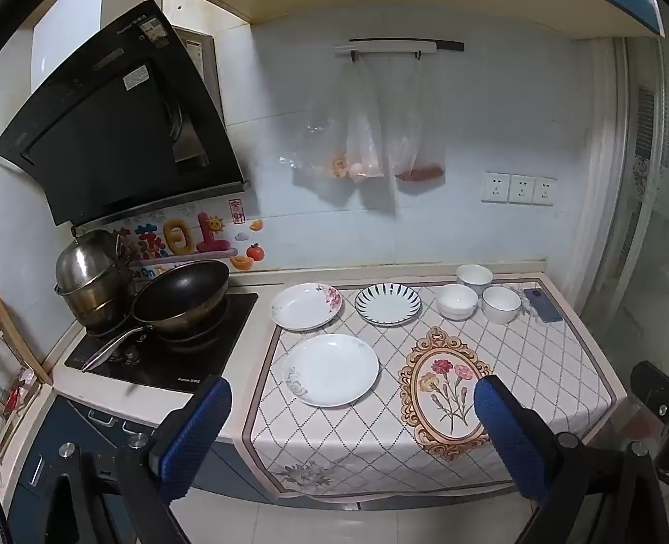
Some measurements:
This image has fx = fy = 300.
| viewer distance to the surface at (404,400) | 22.4 inches. |
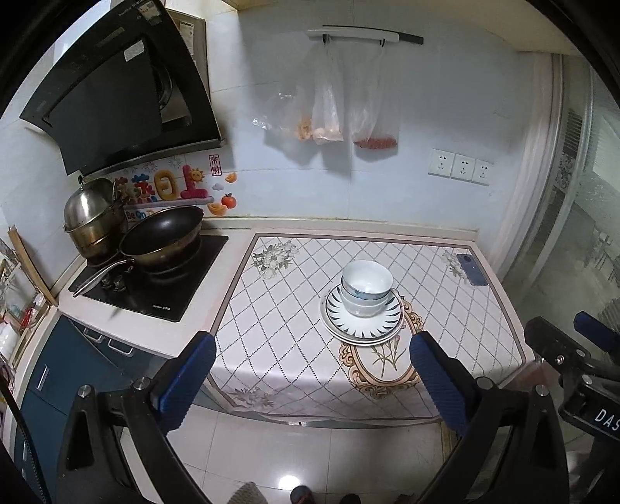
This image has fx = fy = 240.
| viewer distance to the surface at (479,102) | 20.0 inches. |
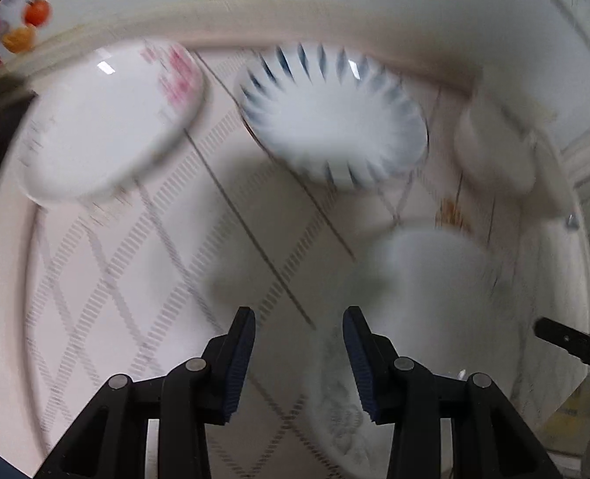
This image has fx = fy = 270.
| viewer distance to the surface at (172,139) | 8.8 inches. |
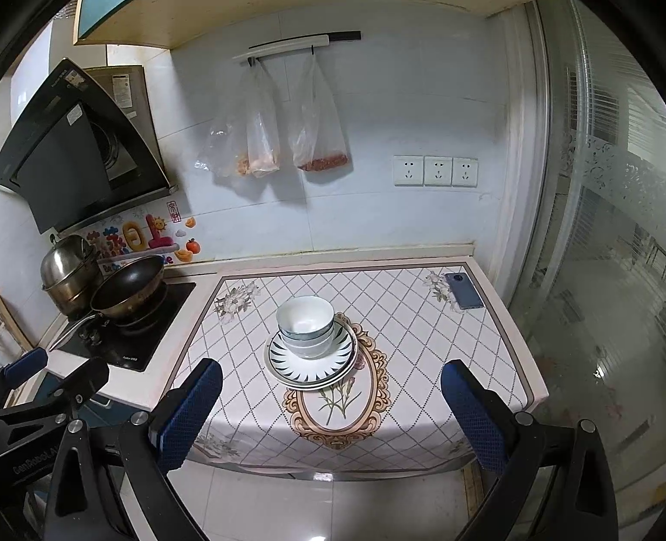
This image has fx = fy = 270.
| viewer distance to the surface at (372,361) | 22.5 inches. |
